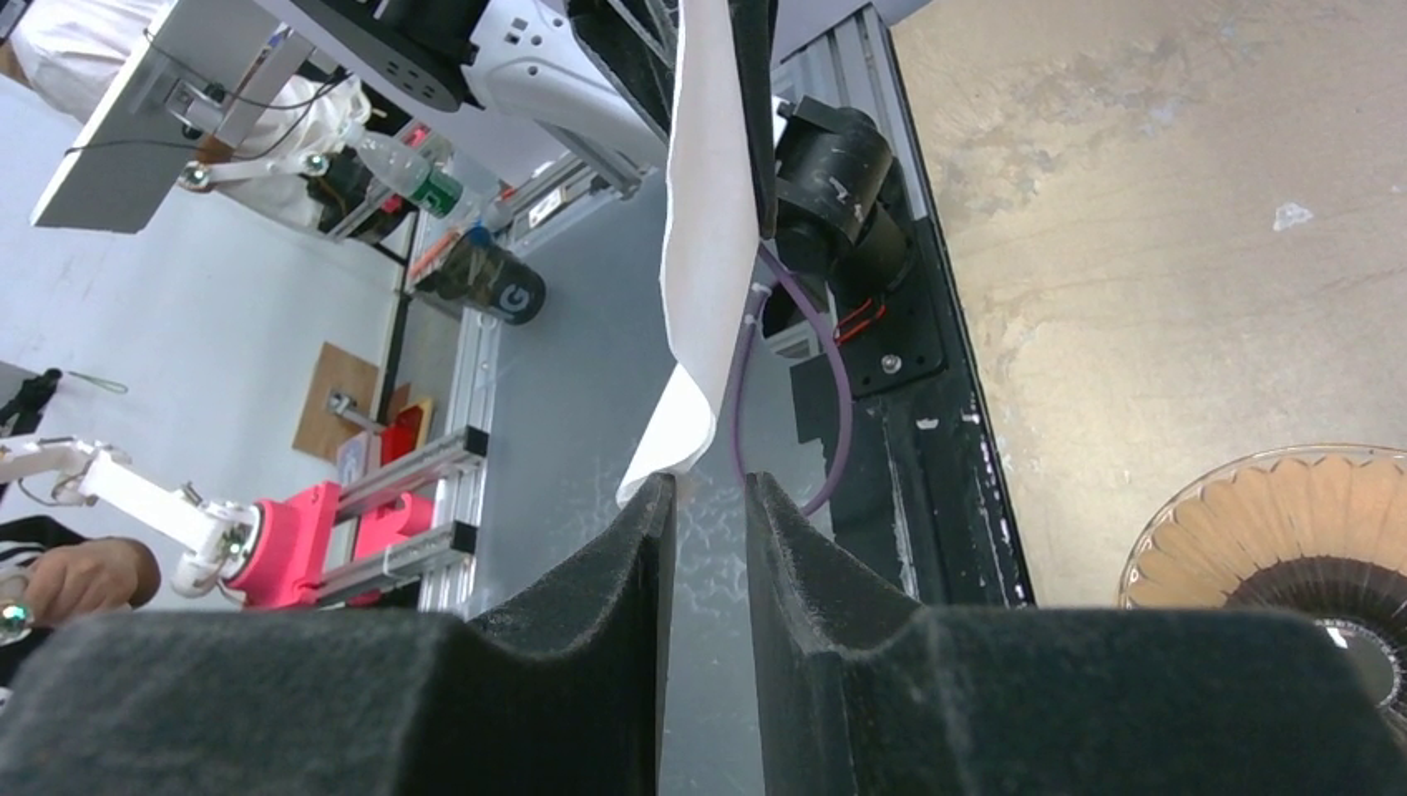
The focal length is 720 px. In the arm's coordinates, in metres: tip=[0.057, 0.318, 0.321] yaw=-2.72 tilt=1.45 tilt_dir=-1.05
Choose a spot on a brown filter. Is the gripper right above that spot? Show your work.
Brown filter: pixel (1281, 531)
Spot straight below the gripper: (1088, 678)
Error right in the image ~ 0.095 m
Error up in the image ~ 0.017 m
Image right, in the arm's axes = (cos(yaw), sin(yaw)) = (cos(-2.72), sin(-2.72)) = (-0.912, -0.409)
Image up, in the arm's axes = (-sin(yaw), cos(yaw)) = (0.409, -0.912)
Move = error right * image right + error up * image up = 0.095 * (-0.912, -0.409) + 0.017 * (0.409, -0.912) = (-0.080, -0.054) m
New position = tip + move = (0.057, 0.318) + (-0.080, -0.054) = (-0.023, 0.264) m
Length of the move = sqrt((-0.080)**2 + (-0.054)**2) = 0.097 m
Lined up (within 0.02 m)? 0.097 >= 0.02, so no
